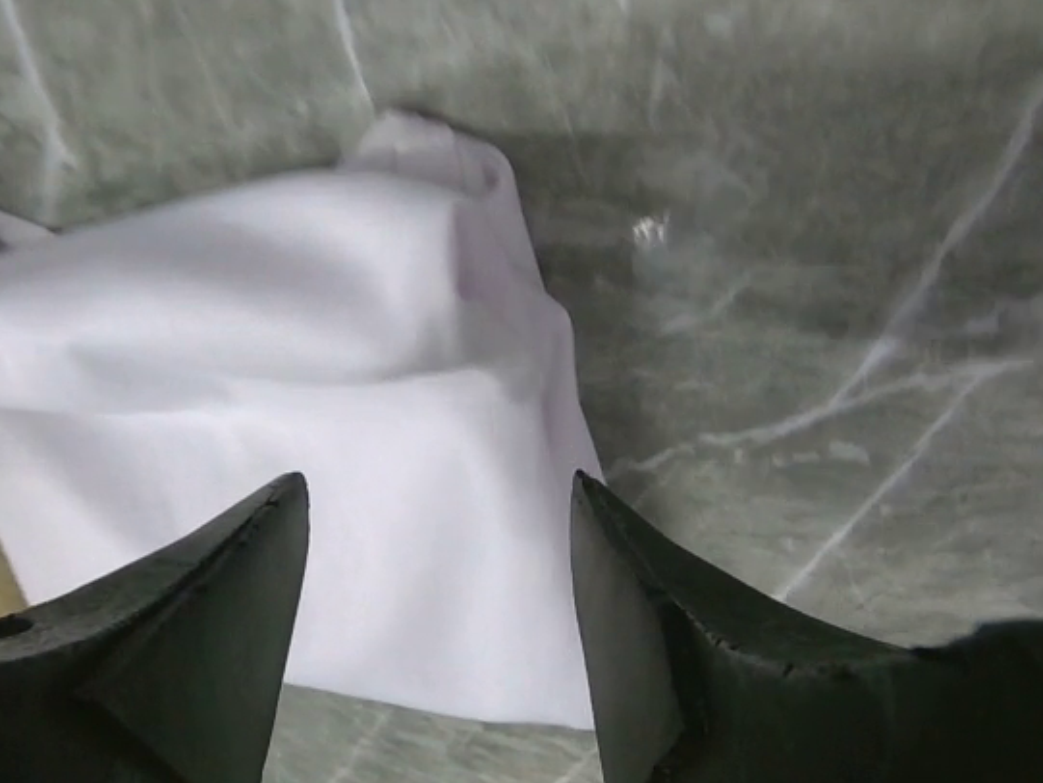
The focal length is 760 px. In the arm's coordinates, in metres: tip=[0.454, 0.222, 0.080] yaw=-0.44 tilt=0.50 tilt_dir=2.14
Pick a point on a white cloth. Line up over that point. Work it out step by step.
White cloth: pixel (346, 324)
Where the gripper would land: (492, 415)
Gap right in the picture ~ -0.024 m
Gap up in the picture ~ 0.026 m
Picture right, in the arm's axes = (cos(yaw), sin(yaw)) = (cos(-0.44), sin(-0.44)) = (0.905, -0.426)
Picture up, in the arm's axes = (-sin(yaw), cos(yaw)) = (0.426, 0.905)
Move = gap right * picture right + gap up * picture up = -0.024 * (0.905, -0.426) + 0.026 * (0.426, 0.905) = (-0.011, 0.034) m
New position = tip + move = (0.454, 0.222) + (-0.011, 0.034) = (0.443, 0.256) m
Distance to move = sqrt((-0.011)**2 + 0.034**2) = 0.036 m
Lined up before the move (within 0.02 m)? 0.036 >= 0.02, so no
